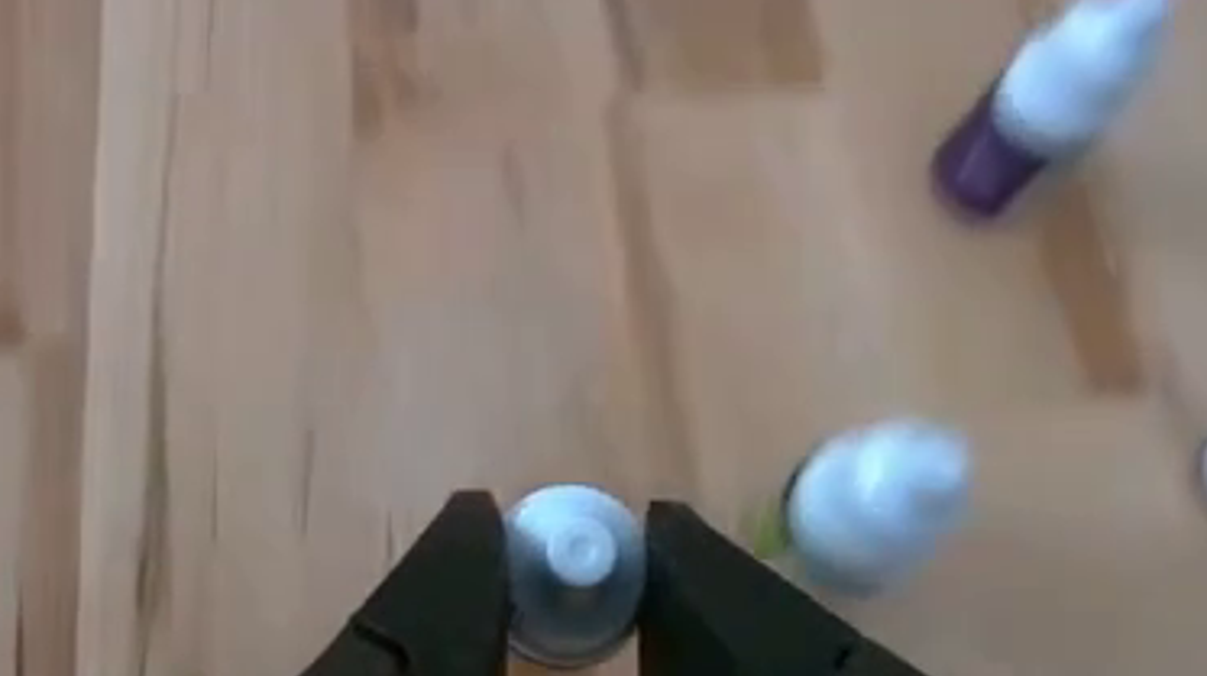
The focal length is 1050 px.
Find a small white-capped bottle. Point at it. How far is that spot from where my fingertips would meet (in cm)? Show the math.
Where the fingertips would meet: pixel (600, 558), depth ≈ 11.0 cm
Small white-capped bottle: pixel (577, 541), depth ≈ 9.6 cm
Ahead = object depth − fingertip depth = 9.6 − 11.0 = -1.4 cm
Right of the fingertips ≈ -0.3 cm
Down from the fingertips ≈ -0.4 cm
Distance = √(ahead² + right² + down²) = √((-1.4)² + (-0.3)² + (-0.4)²) = 1.5 cm
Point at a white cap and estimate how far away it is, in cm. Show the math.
Position in the image: (1088, 56)
Opposite edges: (1048, 27), (1130, 90)
Span in the image = √((1130 − 1048)² + (90 − 27)²) = 103 px
Physical span ≈ 1.5 cm
Depth = focal length × physical span ÷ span in the image = 1050 × 1.5 ÷ 103 = 15.3 cm
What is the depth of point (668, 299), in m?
0.177
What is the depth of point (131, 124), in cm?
18.1
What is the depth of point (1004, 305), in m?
0.181
